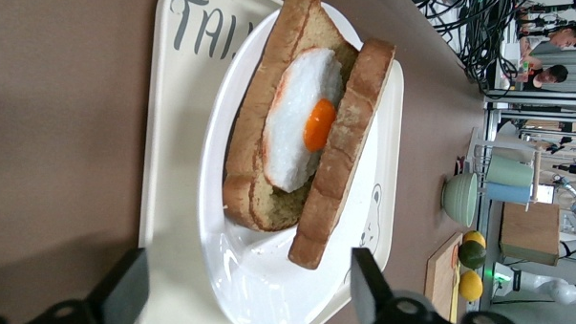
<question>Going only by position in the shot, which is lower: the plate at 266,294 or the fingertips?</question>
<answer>the plate at 266,294</answer>
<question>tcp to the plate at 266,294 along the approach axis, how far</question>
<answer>roughly 74 mm</answer>
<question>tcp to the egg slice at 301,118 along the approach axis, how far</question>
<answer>roughly 54 mm</answer>
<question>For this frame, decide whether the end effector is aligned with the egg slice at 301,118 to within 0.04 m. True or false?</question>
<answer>false</answer>
